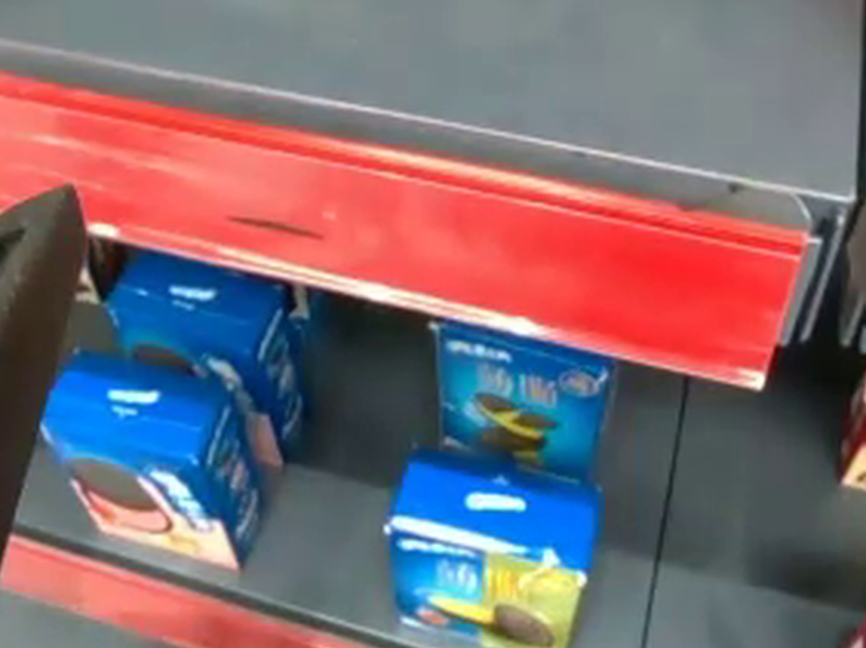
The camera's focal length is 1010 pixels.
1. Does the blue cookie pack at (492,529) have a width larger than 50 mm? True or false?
true
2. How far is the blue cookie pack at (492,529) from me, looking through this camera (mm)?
496 mm
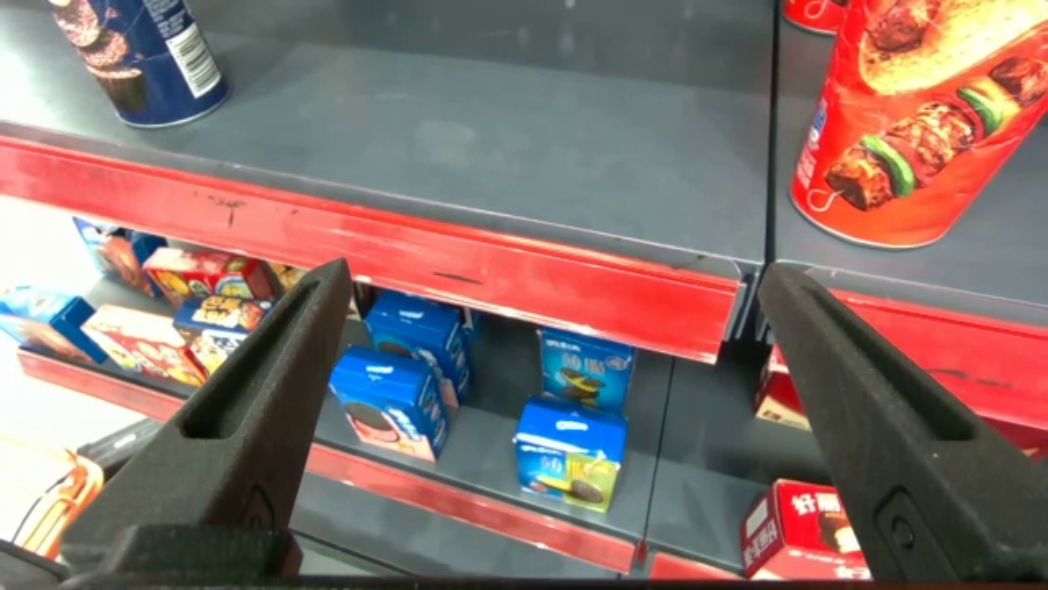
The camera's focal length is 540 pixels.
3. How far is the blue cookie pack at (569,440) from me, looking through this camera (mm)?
499 mm
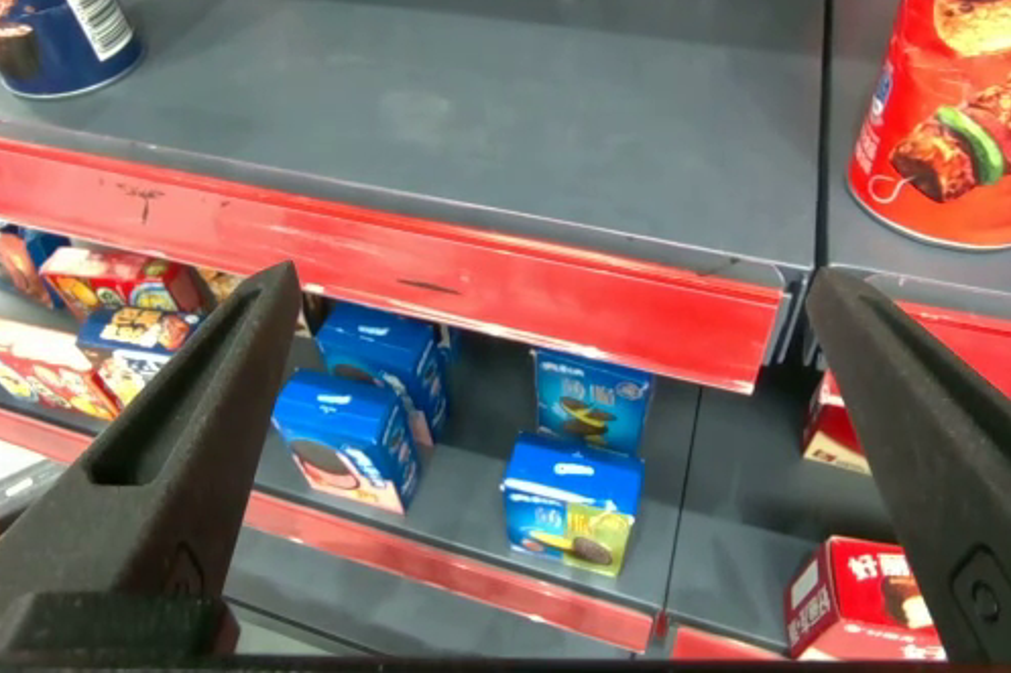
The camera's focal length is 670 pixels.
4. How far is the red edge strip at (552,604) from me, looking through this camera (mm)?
600 mm
